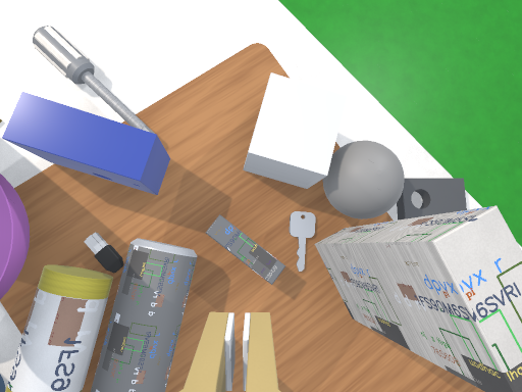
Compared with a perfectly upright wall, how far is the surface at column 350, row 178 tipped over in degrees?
51

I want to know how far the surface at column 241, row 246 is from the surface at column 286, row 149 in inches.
3.4

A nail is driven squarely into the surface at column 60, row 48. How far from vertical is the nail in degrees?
8

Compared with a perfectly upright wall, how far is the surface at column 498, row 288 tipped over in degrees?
90

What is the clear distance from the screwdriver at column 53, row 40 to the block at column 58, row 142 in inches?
0.2

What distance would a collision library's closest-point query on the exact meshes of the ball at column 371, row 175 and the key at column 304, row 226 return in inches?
0.8

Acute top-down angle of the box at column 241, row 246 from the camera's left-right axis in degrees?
38

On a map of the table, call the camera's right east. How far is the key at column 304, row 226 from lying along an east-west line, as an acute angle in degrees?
86

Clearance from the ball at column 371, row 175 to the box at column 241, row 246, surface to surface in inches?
2.5

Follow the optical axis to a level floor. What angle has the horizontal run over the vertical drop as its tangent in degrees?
10

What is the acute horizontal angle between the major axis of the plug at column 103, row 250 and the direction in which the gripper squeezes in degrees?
48

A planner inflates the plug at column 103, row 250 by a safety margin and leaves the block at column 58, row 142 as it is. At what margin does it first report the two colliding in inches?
1.8

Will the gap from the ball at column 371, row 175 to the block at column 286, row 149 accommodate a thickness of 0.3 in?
No

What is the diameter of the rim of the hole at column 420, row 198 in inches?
0.7

